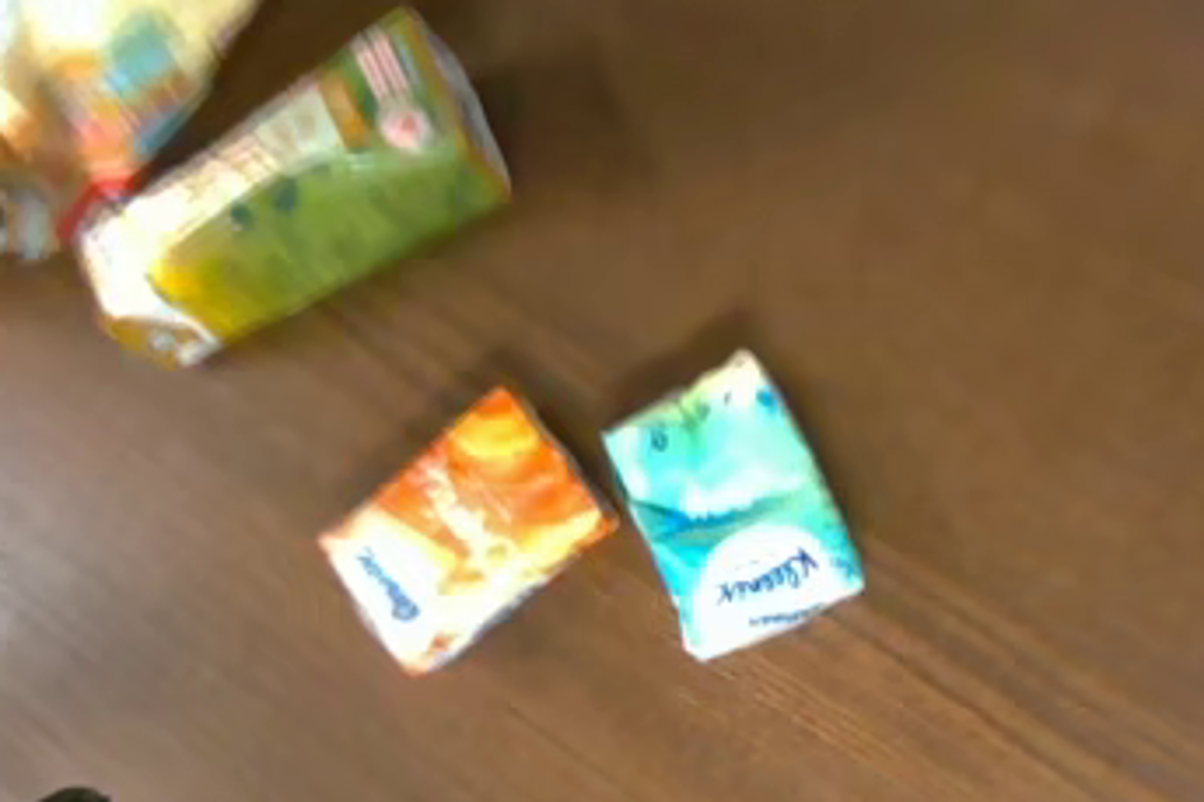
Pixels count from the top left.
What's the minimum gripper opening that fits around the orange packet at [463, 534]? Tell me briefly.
The orange packet at [463, 534] is approximately 0.051 meters in width.

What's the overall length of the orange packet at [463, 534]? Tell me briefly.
The span of the orange packet at [463, 534] along its longest direction is 0.075 meters.

